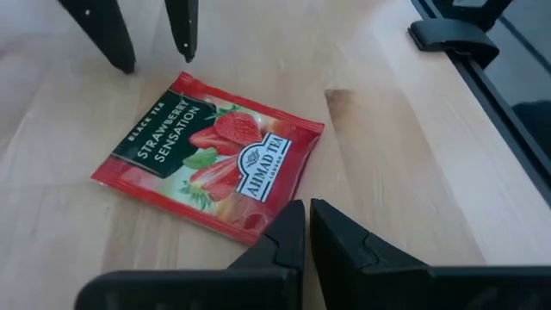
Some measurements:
Q1. Camera-wise, pixel x=364, y=96 or pixel x=207, y=100, which is closer?
A1. Pixel x=207, y=100

Q2. Depth ordering question: pixel x=346, y=271 in front of pixel x=241, y=86 relative to the camera? Yes or no?
A2. Yes

Q3. Tell me the distance between the camera and pixel x=372, y=163. Give it in inches. Roughly is fine.
A3. 6in

Q4. Using depth, how far is pixel x=163, y=97 from pixel x=346, y=271, in inches? Roughly is fine.
A4. 5in

Q5. Pixel x=344, y=234 — depth, in inches? Roughly is fine.
A5. 3in

